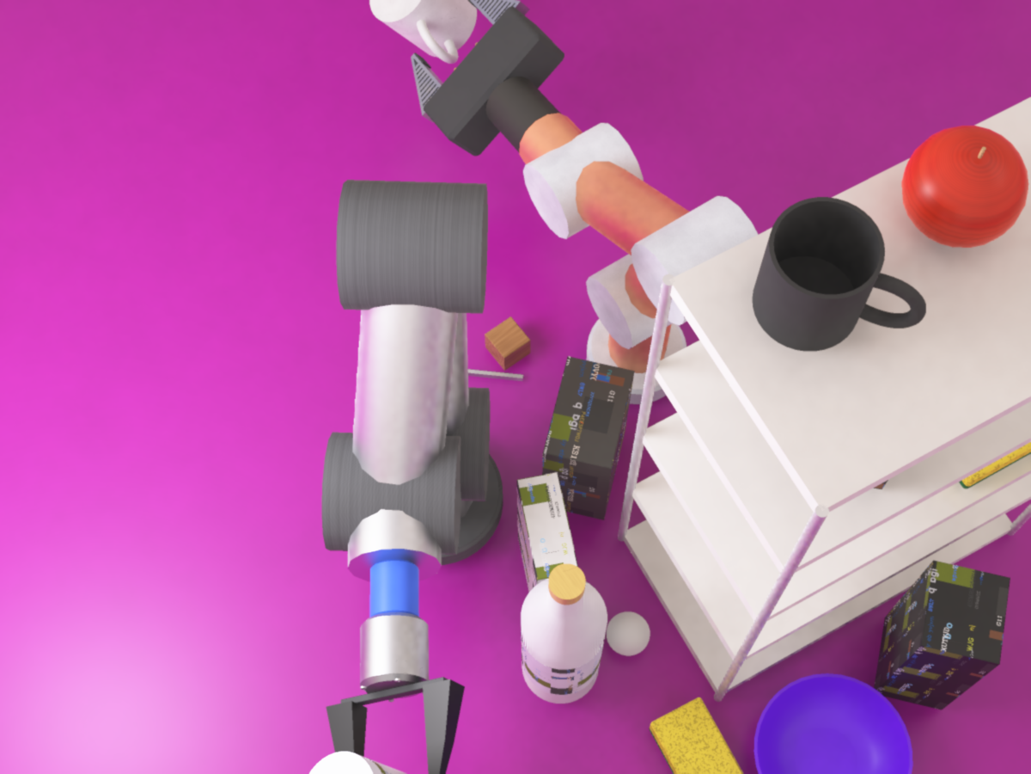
Q1. Where along the depth axis is the ball at [628, 633], counting from the camera in feet?
A1. 4.8

Q2. Estimate depth: the mug at [430, 23]. Report lengths in feet.
A2. 5.3

Q3. Let me know the depth of the point at [326, 491]. Report lengths in feet.
A3. 4.2

Q4. how far away is the ball at [628, 633] from the mug at [430, 23]
Report lengths in feet.
A4. 2.2

